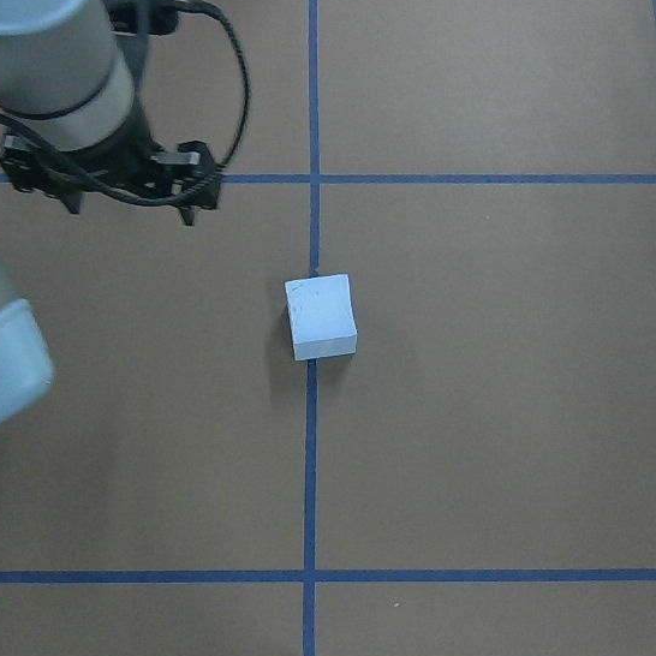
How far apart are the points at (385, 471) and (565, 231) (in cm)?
31.8
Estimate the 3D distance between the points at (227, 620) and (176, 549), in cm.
7.8
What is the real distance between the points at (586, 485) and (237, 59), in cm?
58.7
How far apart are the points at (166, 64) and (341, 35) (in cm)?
20.3
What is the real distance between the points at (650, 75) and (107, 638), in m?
0.809
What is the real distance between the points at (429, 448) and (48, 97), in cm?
50.3
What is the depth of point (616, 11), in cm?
98.3
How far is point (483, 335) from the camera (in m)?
0.842
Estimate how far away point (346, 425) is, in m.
0.805
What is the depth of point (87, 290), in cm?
85.4
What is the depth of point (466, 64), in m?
0.951
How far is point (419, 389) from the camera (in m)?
0.820
